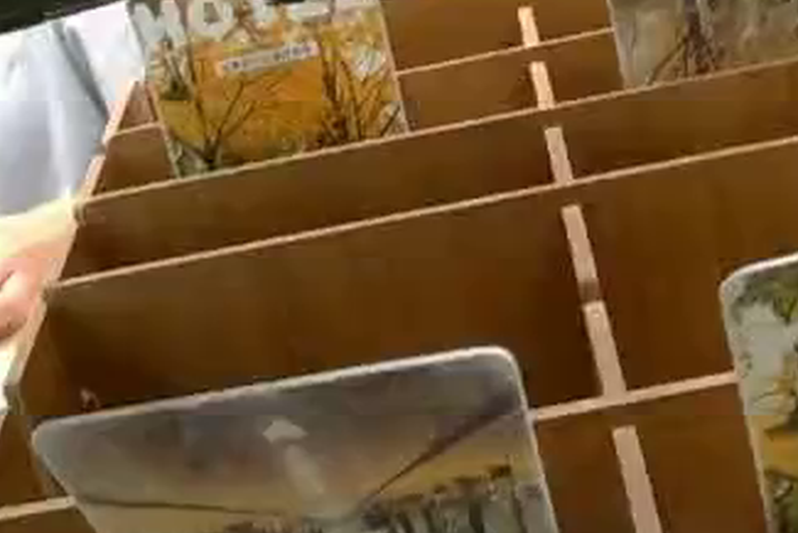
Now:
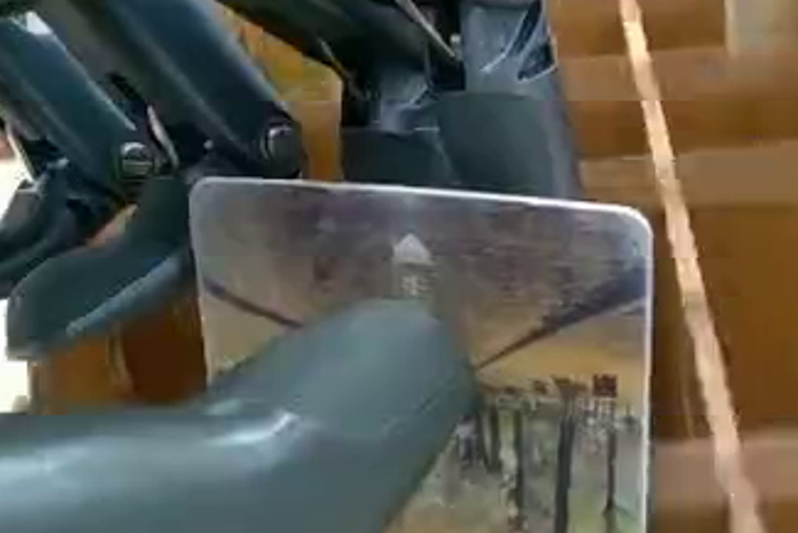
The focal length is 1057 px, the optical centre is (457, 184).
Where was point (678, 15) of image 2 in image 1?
[586, 75]
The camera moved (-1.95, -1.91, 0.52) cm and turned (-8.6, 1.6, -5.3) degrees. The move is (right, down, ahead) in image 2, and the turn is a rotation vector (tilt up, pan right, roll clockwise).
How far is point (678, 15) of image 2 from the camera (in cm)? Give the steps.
In image 1: (586, 75)
Lens distortion: small
With the camera's turn undone = (586, 75) rotated by (8.6, -1.6, 5.3) degrees = (576, -77)
Parallax in x = 576 - 678 = -102 px
Pixels from centre = 576 - 457 = 119 px
Depth = (focal length × move right - pixels from centre × move ahead) / parallax = (1057 × (-1.95) - 119 × 0.52) / (-102) = (-2061.15 - 61.88) / (-102) = -2123.03 / (-102) = 20.8 cm
